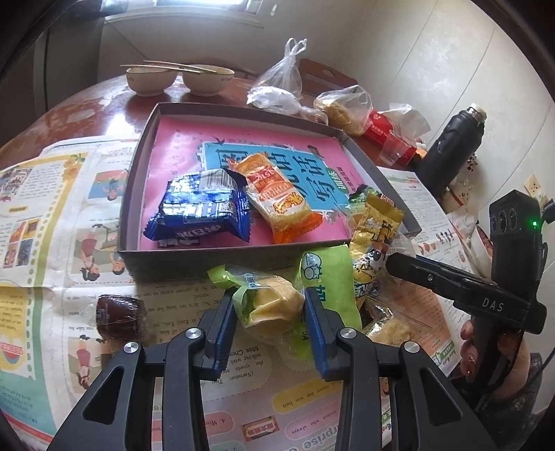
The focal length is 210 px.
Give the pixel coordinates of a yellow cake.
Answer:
[274,305]

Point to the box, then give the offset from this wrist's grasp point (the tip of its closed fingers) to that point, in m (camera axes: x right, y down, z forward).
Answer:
(194,267), offset (-0.049, -0.016, -0.003)

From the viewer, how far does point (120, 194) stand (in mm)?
159

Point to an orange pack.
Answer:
[281, 198]

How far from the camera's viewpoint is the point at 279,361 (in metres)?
0.125

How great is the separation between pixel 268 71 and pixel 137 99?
1.010ft

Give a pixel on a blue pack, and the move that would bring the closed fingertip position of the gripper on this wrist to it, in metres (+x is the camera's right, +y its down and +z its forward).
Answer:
(201, 212), offset (-0.045, -0.051, -0.001)

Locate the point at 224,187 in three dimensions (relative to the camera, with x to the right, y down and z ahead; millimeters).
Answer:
(-34, -35, 144)

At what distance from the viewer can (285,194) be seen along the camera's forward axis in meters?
0.172

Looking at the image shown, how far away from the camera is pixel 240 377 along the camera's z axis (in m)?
0.111

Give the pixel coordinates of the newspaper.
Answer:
(42, 208)

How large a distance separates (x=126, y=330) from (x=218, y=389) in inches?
2.49

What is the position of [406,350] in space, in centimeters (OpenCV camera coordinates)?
(5.1, 4.3, 6.2)

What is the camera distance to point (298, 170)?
25.1cm

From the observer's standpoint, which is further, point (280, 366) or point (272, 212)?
point (272, 212)

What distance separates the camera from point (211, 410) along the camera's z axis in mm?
92

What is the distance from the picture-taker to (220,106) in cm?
24.7

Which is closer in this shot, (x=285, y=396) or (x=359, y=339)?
(x=359, y=339)

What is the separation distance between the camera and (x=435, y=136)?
0.700 m

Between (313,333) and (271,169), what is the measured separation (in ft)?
0.473

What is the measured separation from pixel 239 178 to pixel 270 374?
0.481 ft

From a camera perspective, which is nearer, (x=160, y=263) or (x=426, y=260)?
(x=160, y=263)
